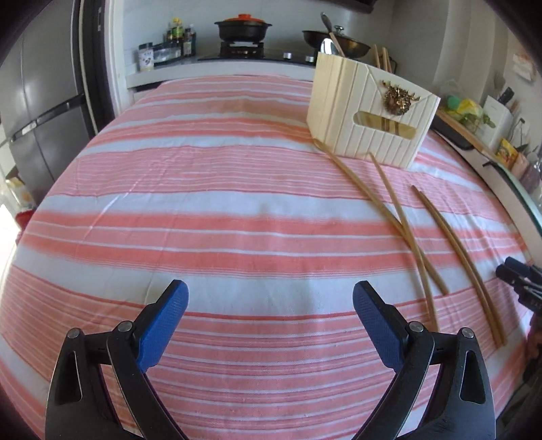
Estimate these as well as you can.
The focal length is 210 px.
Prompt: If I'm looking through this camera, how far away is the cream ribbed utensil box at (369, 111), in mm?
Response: About 193 mm

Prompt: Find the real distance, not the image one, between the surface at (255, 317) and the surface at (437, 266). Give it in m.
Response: About 0.170 m

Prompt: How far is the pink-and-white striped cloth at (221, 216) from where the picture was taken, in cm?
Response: About 16.0 cm

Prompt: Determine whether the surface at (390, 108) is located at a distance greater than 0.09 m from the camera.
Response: Yes

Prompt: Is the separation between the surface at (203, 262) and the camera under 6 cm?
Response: No

